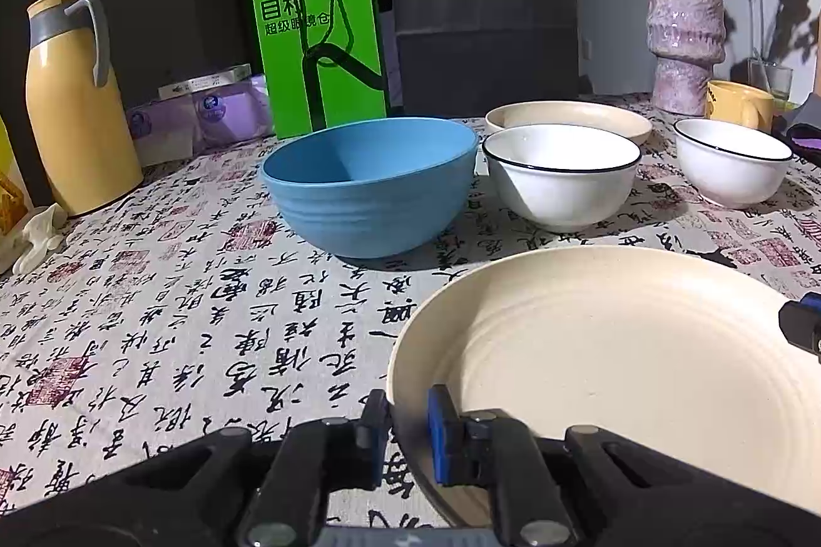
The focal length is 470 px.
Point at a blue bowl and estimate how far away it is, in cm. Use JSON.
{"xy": [365, 190], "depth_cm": 25.5}
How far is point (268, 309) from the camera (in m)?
0.290
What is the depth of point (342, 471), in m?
0.097
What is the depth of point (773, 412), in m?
0.153
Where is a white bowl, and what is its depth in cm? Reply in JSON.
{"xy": [563, 176], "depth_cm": 27.8}
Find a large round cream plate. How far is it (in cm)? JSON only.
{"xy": [668, 352], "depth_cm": 20.0}
